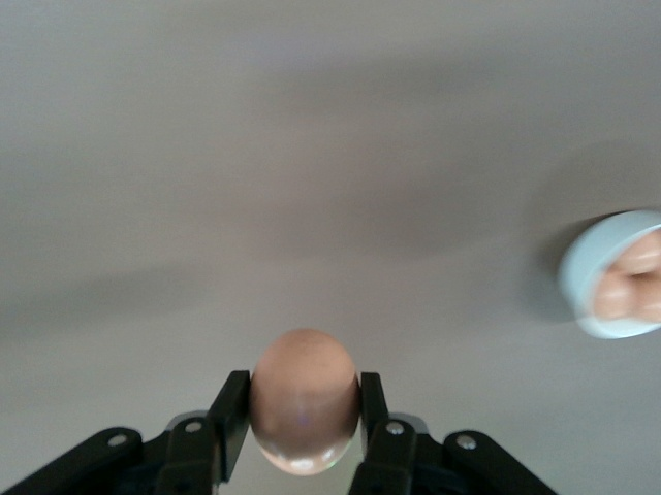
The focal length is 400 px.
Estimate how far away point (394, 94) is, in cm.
27.0
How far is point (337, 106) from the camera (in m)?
0.27
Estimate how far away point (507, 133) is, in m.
0.30
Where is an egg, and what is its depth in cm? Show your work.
Position in the image: (304, 384)
Opposite edges: (304, 329), (304, 474)
Span in pixels = 474 − 329 = 145 px
Physical span ≈ 5.1 cm
Depth = focal length × physical span / span in pixels = 400 × 5.1 / 145 = 14.1 cm
